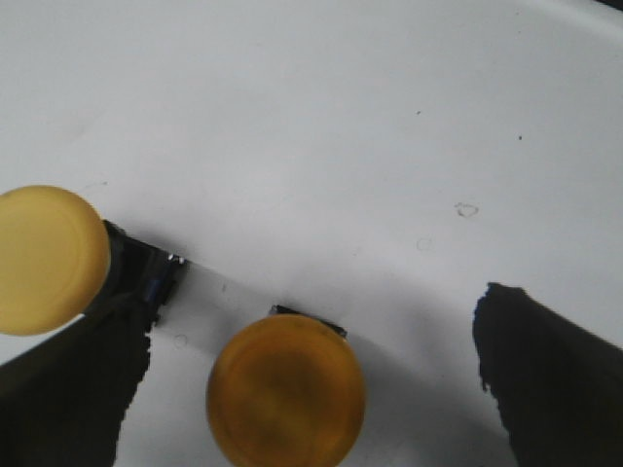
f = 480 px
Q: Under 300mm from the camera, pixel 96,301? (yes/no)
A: Yes
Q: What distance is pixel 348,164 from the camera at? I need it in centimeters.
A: 20.5cm
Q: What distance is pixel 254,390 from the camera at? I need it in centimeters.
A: 11.4cm
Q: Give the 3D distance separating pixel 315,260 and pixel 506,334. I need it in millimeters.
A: 107mm
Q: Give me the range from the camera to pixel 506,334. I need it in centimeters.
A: 9.6cm
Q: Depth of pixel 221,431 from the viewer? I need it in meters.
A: 0.112m
